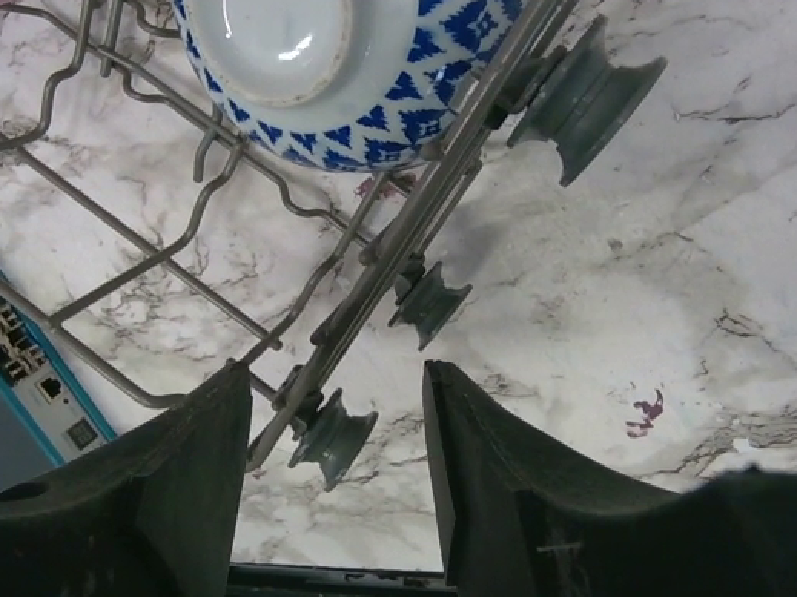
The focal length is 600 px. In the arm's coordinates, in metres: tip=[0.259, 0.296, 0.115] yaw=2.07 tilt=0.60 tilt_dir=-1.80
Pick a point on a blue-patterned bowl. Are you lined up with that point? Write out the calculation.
Blue-patterned bowl: pixel (334, 39)
Going straight down, the gripper lands at: (442, 269)
Gap right in the image ≈ -0.017 m
Gap up in the image ≈ 0.074 m
Image right, in the arm's axes = (cos(yaw), sin(yaw)) = (cos(2.07), sin(2.07)) = (-0.479, 0.878)
Image up, in the arm's axes = (-sin(yaw), cos(yaw)) = (-0.878, -0.479)
Move = gap right × image right + gap up × image up = -0.017 × (-0.479, 0.878) + 0.074 × (-0.878, -0.479) = (-0.057, -0.050) m
Target = tip + move = (0.259, 0.296) + (-0.057, -0.050) = (0.202, 0.246) m
Length of the move = √((-0.057)² + (-0.050)²) = 0.076 m
Lined up (within 0.02 m)? 0.076 ≥ 0.02, so no
